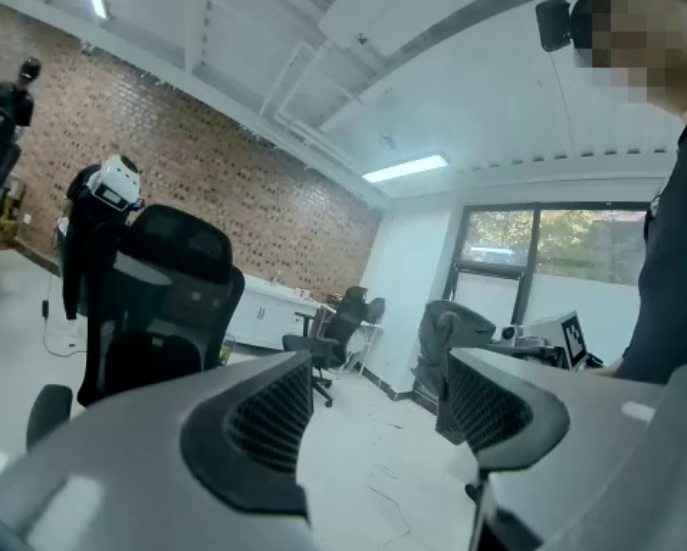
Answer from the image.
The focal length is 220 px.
| nearest to cam (point (276, 203)|the ceiling strip at pixel (407, 169)) | ceiling strip at pixel (407, 169) |
| nearest to cam (point (426, 160)|point (335, 148)) | point (426, 160) |
| nearest to cam (point (364, 369)|point (489, 265)) | point (489, 265) |
| nearest to cam (point (337, 190)|point (352, 71)) | point (352, 71) |
| point-to-point distance the ceiling strip at pixel (407, 169)–point (426, 160) (feet) | 1 |
